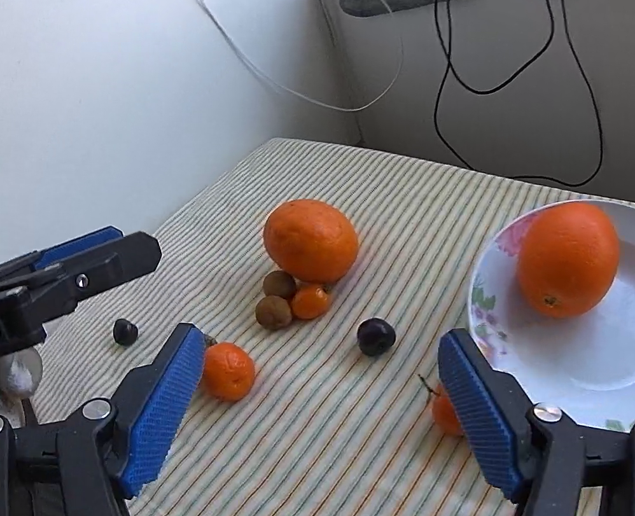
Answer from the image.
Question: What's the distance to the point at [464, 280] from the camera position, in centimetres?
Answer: Maybe 26.5 centimetres.

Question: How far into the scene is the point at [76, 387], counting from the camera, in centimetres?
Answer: 29.5 centimetres, roughly.

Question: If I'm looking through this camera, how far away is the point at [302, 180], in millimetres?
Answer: Approximately 428 millimetres.

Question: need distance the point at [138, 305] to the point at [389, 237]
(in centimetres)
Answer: Estimated: 24.7 centimetres.

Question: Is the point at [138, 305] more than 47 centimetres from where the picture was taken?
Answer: no

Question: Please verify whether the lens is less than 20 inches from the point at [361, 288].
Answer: yes

